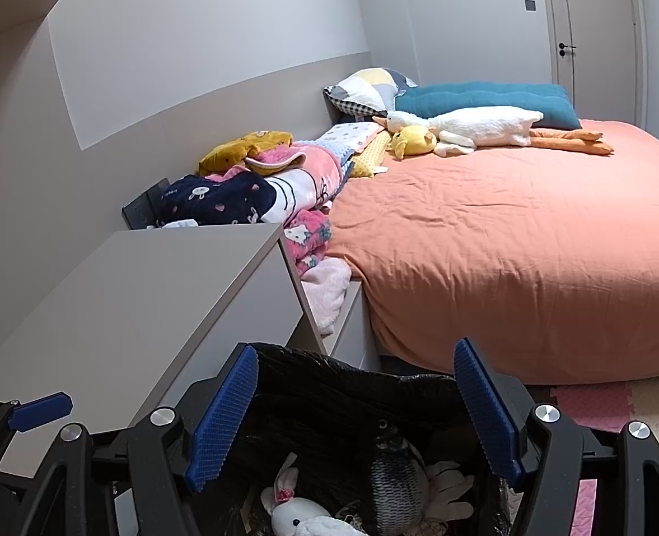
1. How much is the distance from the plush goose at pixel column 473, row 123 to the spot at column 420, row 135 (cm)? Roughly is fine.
27cm.
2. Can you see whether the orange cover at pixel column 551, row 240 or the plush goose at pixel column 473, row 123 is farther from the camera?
The plush goose.
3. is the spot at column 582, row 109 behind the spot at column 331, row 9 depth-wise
Yes.
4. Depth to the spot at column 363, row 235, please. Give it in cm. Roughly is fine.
99cm.
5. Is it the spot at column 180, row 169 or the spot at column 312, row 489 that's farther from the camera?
The spot at column 180, row 169.
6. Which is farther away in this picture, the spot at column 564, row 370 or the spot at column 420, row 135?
The spot at column 420, row 135.
